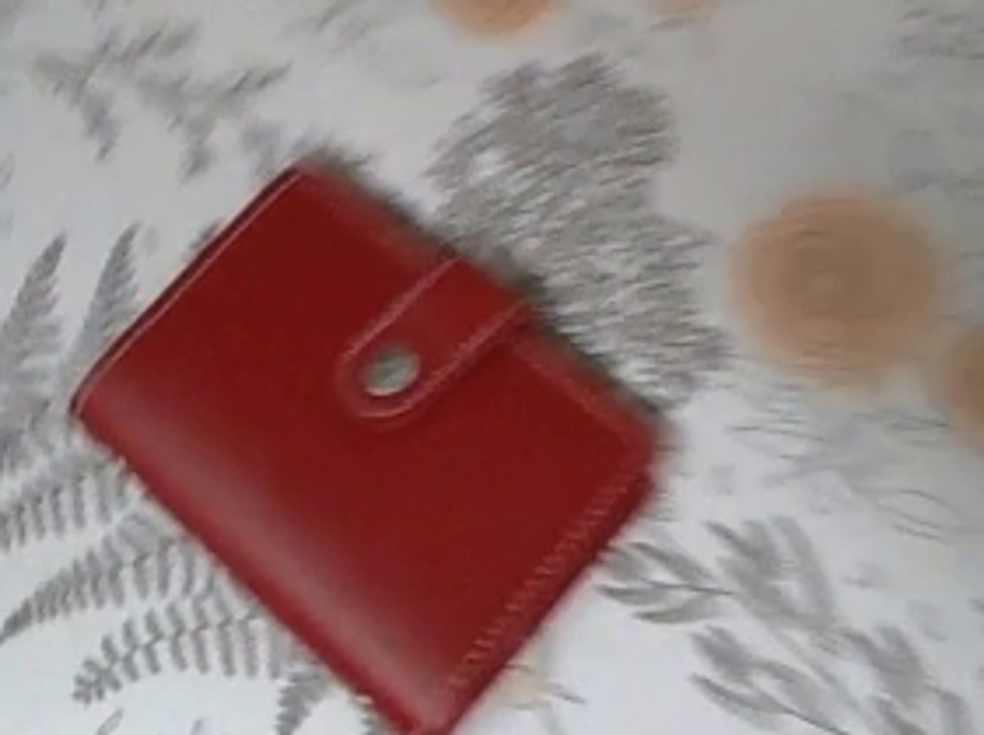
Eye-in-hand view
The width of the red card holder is 10.5 centimeters.
